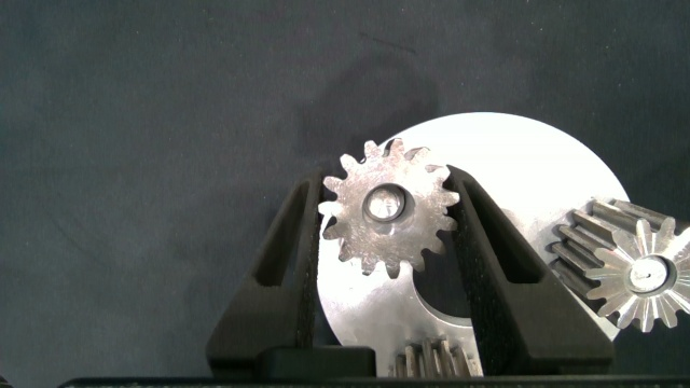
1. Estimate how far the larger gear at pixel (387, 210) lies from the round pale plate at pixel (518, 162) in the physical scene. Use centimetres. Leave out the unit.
6.1
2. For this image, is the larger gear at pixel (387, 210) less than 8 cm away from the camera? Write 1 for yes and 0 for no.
0
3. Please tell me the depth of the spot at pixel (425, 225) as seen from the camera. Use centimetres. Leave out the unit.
10.3
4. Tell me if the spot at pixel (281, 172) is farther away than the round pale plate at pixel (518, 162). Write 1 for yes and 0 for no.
1
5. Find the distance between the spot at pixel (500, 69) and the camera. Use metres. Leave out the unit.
0.140
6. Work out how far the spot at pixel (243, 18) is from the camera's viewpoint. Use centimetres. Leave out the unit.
14.6
